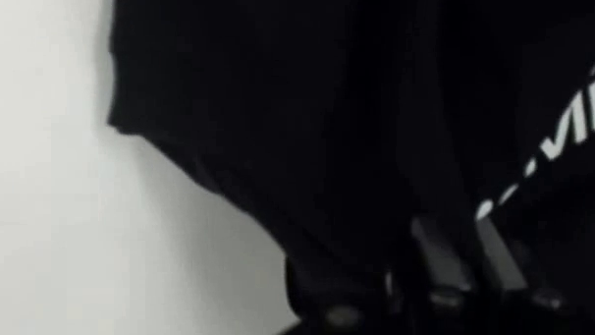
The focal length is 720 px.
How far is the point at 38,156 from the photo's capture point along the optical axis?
0.244 meters

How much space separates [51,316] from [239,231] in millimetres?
76

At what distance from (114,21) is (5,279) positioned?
4.03 inches

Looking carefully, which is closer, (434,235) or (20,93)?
(434,235)

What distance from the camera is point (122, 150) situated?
9.62 inches

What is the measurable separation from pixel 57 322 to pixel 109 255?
0.111 ft

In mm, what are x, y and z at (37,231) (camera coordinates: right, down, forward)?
(-90, 22, 252)

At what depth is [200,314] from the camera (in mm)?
266

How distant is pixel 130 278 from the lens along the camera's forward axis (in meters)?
0.259

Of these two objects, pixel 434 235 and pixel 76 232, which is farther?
pixel 76 232

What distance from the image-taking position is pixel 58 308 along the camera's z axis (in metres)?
0.262

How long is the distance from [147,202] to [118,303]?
41mm

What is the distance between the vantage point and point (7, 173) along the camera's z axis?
24.5 centimetres

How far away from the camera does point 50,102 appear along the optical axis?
238 mm

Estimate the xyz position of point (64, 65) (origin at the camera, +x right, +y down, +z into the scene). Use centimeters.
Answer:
(-7.5, -3.3, 23.5)

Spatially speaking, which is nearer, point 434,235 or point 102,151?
point 434,235

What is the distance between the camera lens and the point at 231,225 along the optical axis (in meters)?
0.255
